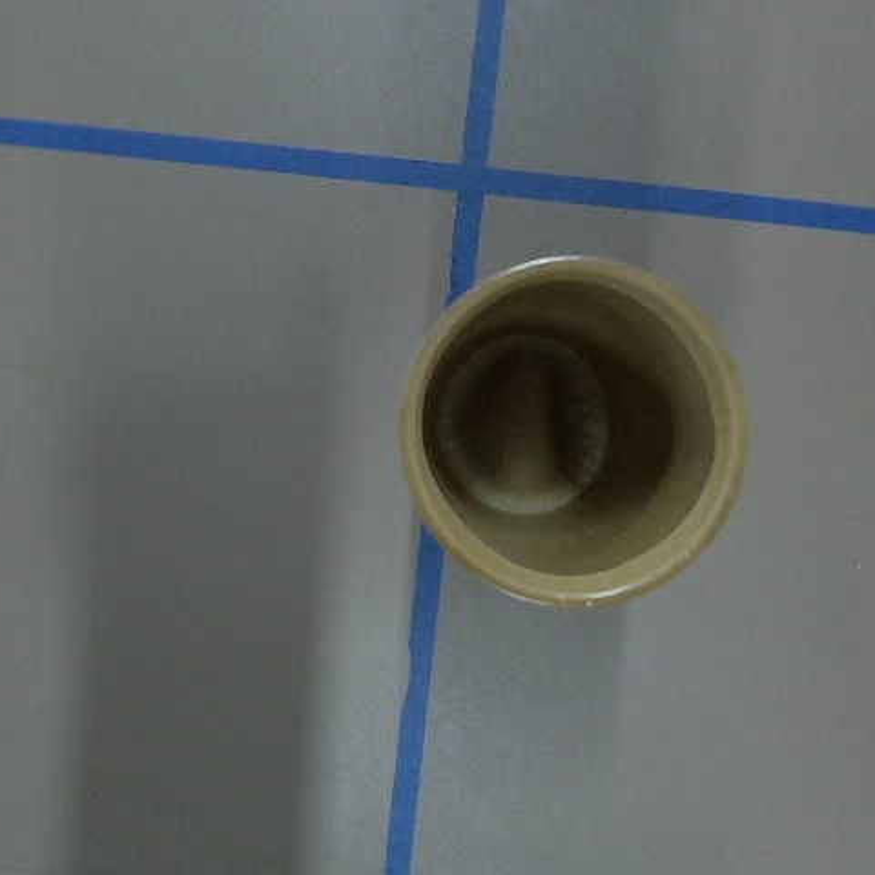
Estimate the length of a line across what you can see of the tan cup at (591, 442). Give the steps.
True span ≈ 8.2 cm
Opposite edges: (431, 335), (717, 526)
Span in pixels = √((717 - 431)² + (526 - 335)²) = 344 px
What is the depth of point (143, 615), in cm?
32.8
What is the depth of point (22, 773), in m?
0.330
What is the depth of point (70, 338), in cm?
32.5
